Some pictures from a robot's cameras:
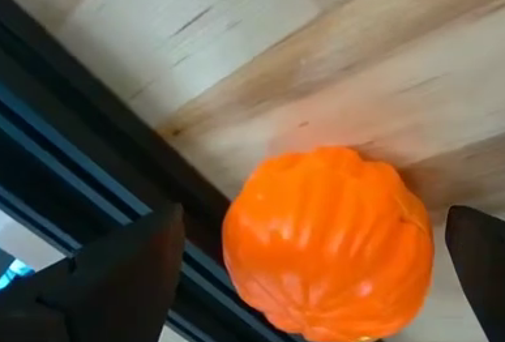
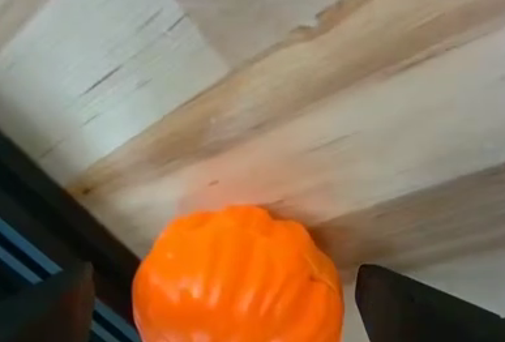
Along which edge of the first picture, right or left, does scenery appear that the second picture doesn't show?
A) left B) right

A)

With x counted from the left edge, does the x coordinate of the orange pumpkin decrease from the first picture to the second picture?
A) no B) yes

B)

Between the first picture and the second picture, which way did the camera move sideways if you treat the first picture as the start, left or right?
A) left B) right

B)

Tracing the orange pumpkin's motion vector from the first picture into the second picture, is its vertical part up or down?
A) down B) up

A)

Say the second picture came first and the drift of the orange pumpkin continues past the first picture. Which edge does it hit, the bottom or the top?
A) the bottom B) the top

B)

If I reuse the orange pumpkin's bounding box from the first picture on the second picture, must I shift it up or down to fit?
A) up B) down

B)

